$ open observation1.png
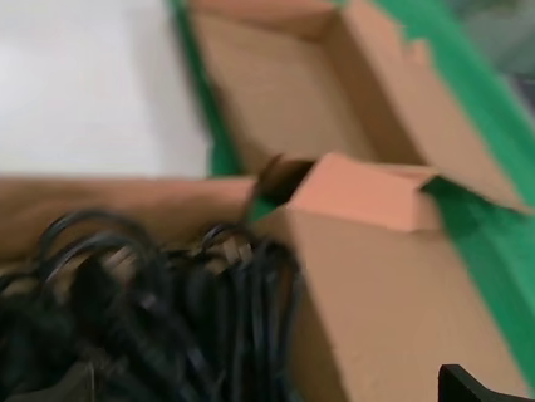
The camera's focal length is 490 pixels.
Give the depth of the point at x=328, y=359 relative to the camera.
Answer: 31.7 centimeters.
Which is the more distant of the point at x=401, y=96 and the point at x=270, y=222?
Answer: The point at x=401, y=96.
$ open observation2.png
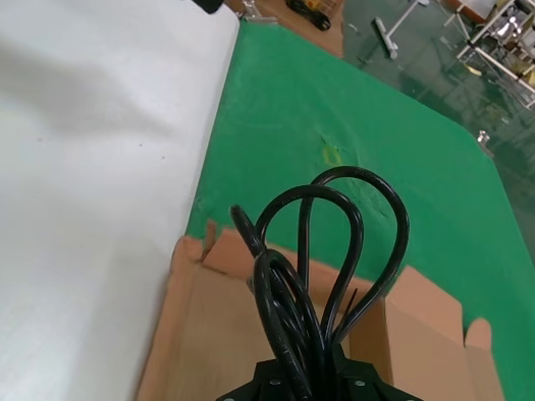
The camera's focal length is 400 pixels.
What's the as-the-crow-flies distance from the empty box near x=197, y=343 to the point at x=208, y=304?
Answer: 3.6 centimeters.
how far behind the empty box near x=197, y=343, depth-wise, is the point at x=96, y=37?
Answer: 17.2 centimeters.
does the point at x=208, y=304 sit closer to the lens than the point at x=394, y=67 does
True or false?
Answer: True.
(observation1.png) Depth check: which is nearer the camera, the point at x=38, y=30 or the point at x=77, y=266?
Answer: The point at x=77, y=266.
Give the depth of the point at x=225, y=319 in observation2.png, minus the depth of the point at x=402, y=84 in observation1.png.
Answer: -23.4 centimeters.
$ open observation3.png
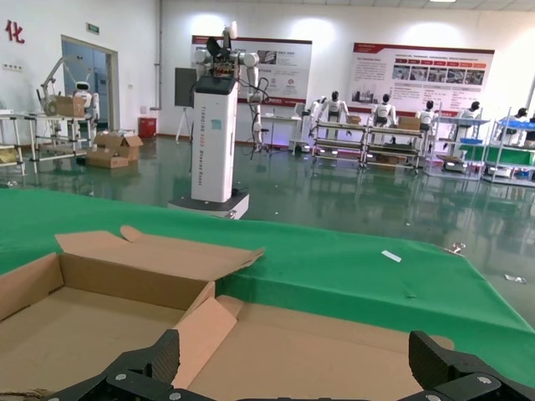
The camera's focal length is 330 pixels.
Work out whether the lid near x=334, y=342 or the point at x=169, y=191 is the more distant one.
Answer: The point at x=169, y=191.
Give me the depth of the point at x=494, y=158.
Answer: 532.6 centimeters.
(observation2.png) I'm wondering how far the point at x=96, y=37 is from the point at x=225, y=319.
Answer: 38.2 centimeters.
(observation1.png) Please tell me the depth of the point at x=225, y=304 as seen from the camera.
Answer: 30.3 centimeters.
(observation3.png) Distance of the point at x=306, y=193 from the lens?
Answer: 416.2 centimeters.
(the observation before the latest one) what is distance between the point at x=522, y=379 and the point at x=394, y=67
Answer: 295.2 centimeters.
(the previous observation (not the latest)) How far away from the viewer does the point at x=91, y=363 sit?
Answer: 29.7 centimeters.
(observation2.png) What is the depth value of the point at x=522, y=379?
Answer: 49.1 centimeters.
